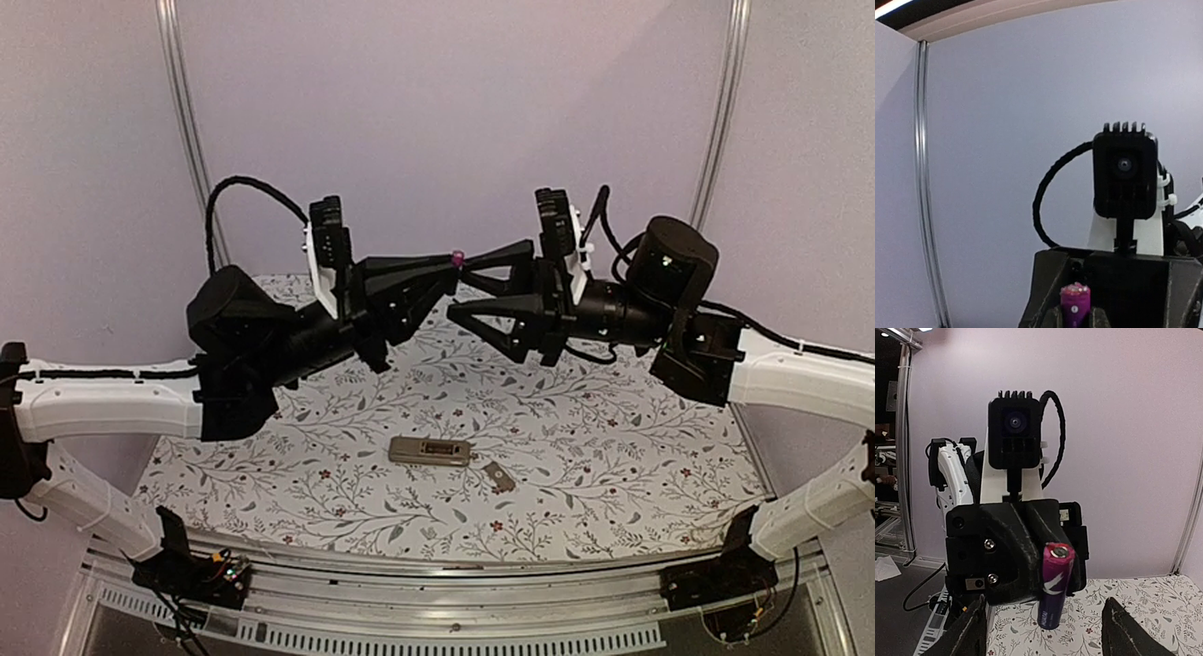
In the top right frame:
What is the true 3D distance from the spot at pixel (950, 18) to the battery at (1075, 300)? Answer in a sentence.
Taking depth into account, the spot at pixel (950, 18) and the battery at (1075, 300) are 110.6 in apart.

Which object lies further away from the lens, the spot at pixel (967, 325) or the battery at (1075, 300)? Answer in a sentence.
Of the spot at pixel (967, 325) and the battery at (1075, 300), the more remote from the camera is the spot at pixel (967, 325).

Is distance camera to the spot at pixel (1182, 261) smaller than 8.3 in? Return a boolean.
True

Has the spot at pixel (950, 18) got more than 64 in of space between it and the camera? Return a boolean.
True

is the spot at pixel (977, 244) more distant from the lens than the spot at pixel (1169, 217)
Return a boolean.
True

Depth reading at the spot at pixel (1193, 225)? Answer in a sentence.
The depth of the spot at pixel (1193, 225) is 11.9 in.

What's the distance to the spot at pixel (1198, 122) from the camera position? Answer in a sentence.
The spot at pixel (1198, 122) appears at a camera distance of 24.1 in.

